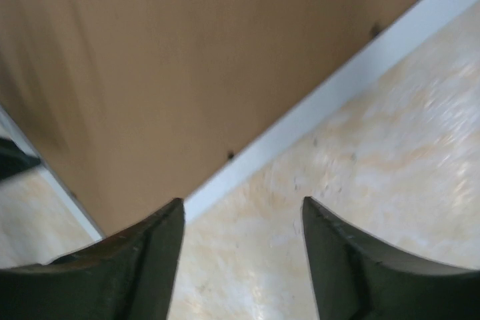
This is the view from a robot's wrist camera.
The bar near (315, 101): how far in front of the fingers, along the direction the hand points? 9.4 cm
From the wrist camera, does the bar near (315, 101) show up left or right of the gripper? Right
